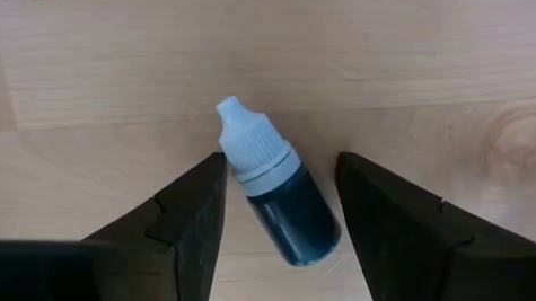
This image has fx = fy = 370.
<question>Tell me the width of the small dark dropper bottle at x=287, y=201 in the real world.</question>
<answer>1.7 centimeters</answer>
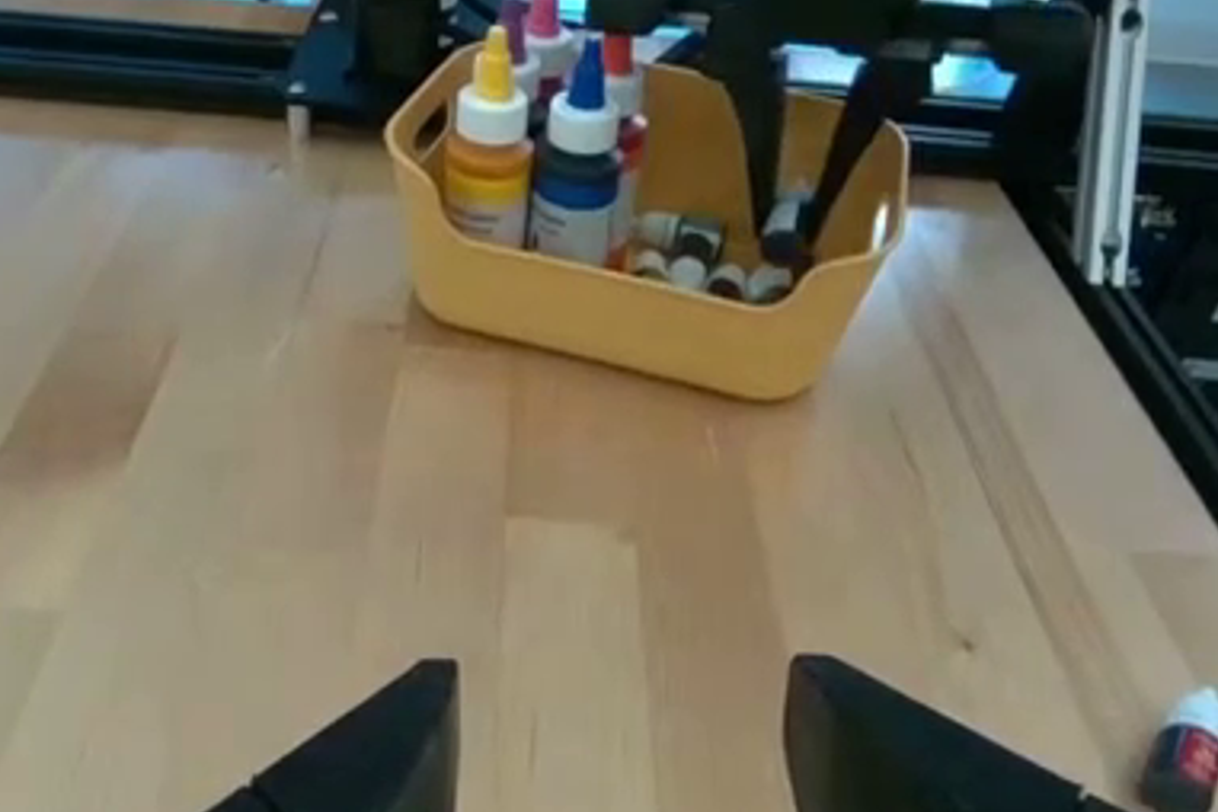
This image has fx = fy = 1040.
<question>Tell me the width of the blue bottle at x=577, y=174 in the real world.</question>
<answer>3.0 centimeters</answer>
